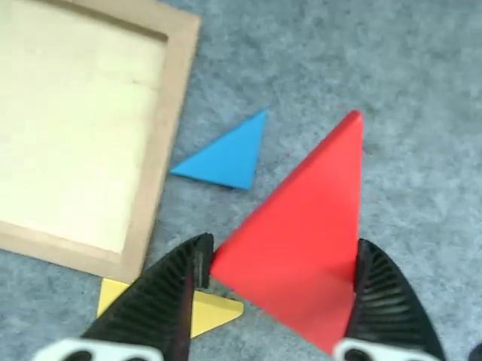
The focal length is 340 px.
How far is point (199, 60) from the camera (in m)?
0.137
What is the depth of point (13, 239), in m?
0.152
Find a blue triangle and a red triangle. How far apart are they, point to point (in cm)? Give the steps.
Blue triangle: pixel (227, 159), depth ~ 14.1 cm
Red triangle: pixel (301, 241), depth ~ 11.3 cm
Offset in the image plane ~ 3.9 cm
Depth offset = 14.1 - 11.3 = 2.8 cm
Straight-line distance = sqrt(offset in the image plane**2 + depth offset**2) = sqrt(3.9**2 + 2.8**2) = 4.8 cm
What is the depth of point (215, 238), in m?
0.162
